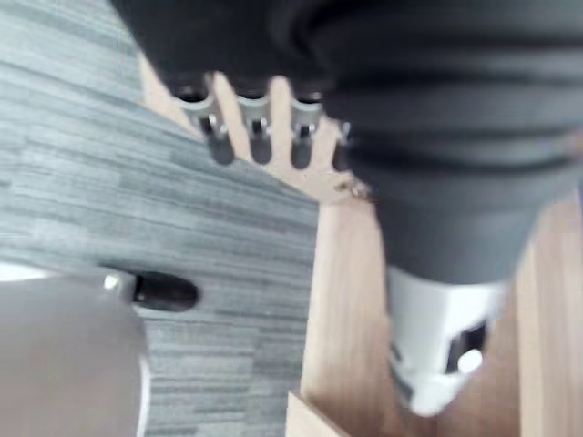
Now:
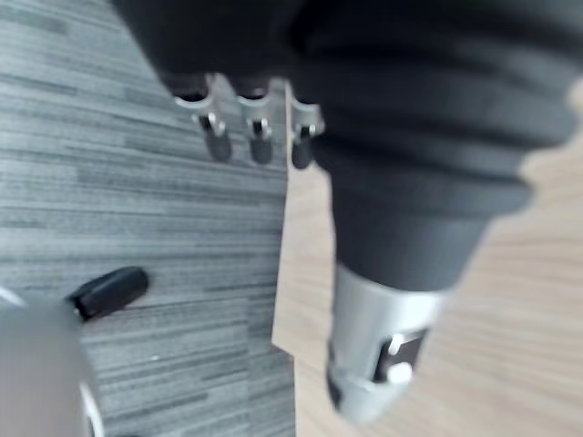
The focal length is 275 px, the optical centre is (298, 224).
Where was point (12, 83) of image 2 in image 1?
[81, 92]
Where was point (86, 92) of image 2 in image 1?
[144, 108]
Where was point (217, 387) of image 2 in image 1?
[209, 423]
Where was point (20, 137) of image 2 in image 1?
[78, 139]
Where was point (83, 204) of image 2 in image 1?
[119, 208]
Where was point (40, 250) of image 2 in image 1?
[69, 245]
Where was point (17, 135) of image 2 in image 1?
[76, 138]
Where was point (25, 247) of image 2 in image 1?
[56, 240]
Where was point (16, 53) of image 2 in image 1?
[91, 68]
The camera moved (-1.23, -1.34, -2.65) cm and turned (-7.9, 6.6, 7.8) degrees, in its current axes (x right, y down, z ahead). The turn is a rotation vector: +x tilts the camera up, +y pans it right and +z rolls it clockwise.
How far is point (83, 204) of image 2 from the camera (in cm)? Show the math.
In image 1: (119, 208)
Lens distortion: small
Without the rotation = (119, 208) rotated by (7.9, -6.6, -7.8) degrees = (64, 196)
Parallax in x = 64 - 83 = -19 px
Pixels from centre = 64 - 298 = -234 px
Depth = (focal length · move right - pixels from centre · move ahead) / parallax = (275 · (-1.23) - (-234) · (-2.65)) / (-19) = (-338.25 - 620.1) / (-19) = -958.35 / (-19) = 50.4 cm
